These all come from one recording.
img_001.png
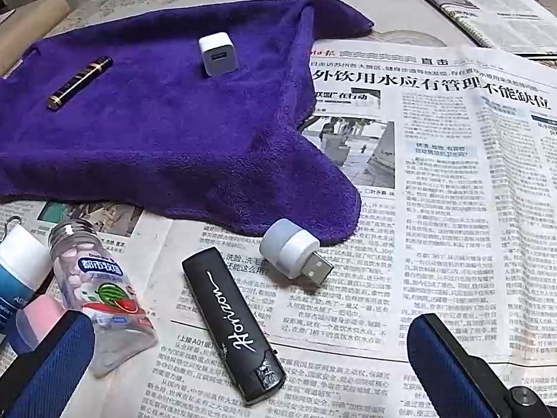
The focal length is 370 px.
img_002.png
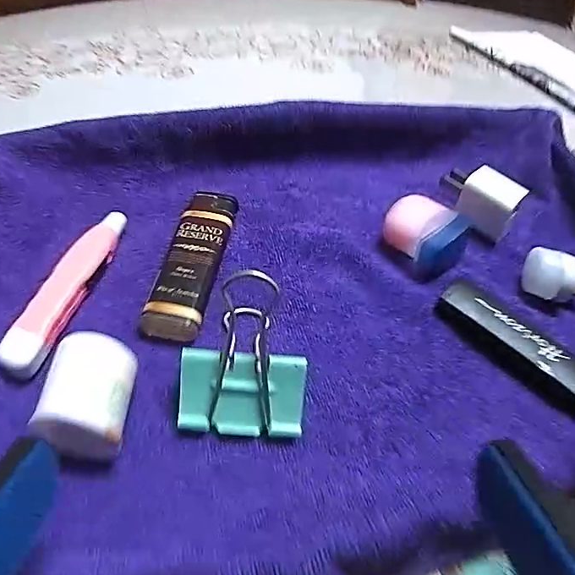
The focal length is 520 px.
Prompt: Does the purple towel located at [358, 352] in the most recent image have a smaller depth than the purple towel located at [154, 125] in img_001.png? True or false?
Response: True.

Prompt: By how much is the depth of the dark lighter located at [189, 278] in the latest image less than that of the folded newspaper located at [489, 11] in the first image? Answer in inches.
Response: 4.3 in.

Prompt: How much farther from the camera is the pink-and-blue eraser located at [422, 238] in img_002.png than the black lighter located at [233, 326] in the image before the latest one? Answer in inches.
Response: 2.6 in.

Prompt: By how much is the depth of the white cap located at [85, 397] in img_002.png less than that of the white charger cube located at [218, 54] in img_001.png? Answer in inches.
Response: 4.8 in.

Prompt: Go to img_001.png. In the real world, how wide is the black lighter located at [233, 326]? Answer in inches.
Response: ~0.9 in.

